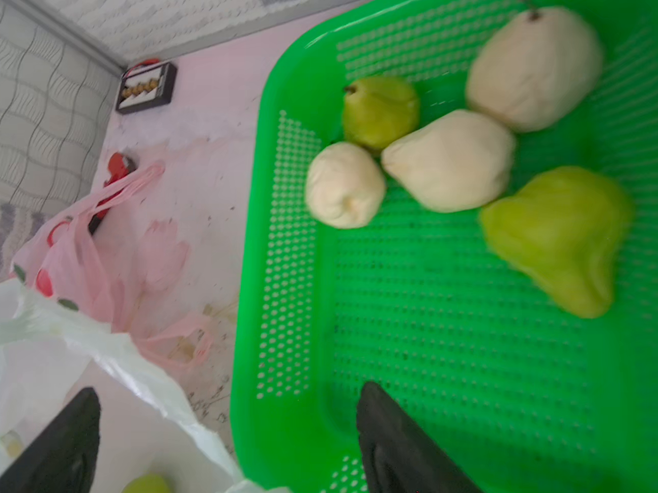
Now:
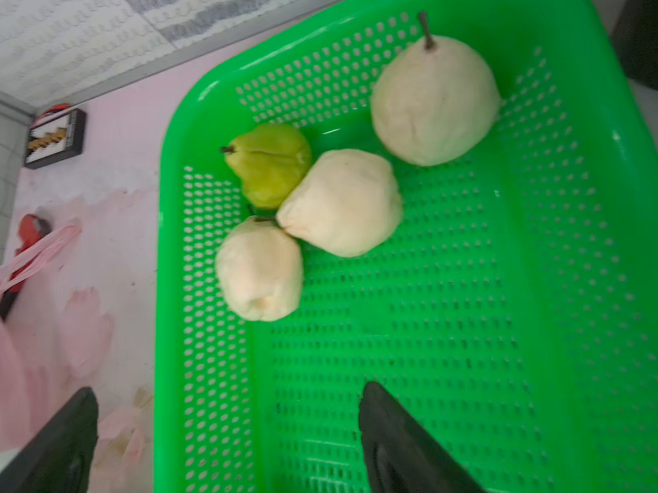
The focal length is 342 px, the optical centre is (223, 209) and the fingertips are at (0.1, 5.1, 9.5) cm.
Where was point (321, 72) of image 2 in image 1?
[420, 35]
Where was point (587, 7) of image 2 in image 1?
out of view
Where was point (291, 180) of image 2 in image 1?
[401, 127]
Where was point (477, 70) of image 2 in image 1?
[583, 41]
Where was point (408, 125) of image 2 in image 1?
[508, 89]
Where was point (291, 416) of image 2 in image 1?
[347, 336]
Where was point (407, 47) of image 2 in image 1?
[510, 15]
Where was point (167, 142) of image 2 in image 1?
[268, 86]
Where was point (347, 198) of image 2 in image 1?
[457, 157]
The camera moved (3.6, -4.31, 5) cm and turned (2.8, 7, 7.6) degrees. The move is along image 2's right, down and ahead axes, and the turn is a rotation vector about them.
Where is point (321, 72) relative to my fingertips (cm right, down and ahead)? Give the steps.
Same point in image 1: (420, 35)
Lens distortion: small, but non-square pixels can throw off triangulation
Depth ≈ 25.8 cm
Right of the camera ≈ 7.4 cm
Down from the camera ≈ -9.6 cm
From the fingertips = (right, down, depth) - fingertips = (7.4, -9.6, 25.8) - (0.1, 5.1, 9.5) = (7.3, -14.7, 16.3) cm
Between the fingers? no
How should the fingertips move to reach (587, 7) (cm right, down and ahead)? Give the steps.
Same point in image 1: out of view, so can't triangulate
Depth ≈ 15.5 cm
Right of the camera ≈ 16.6 cm
Down from the camera ≈ -8.5 cm
From the fingertips = (right, down, depth) - fingertips = (16.6, -8.5, 15.5) - (0.1, 5.1, 9.5) = (16.5, -13.6, 6.0) cm
Between the fingers? no
